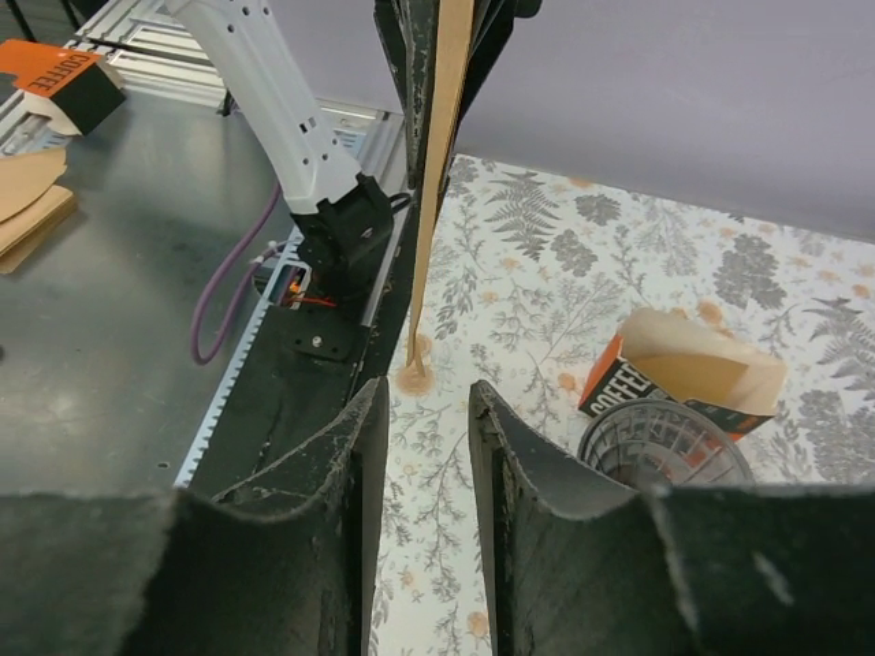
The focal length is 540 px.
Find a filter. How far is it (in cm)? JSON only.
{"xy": [643, 443], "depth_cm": 35.1}
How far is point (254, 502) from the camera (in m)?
0.07
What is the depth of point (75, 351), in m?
0.55
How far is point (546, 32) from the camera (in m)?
0.64
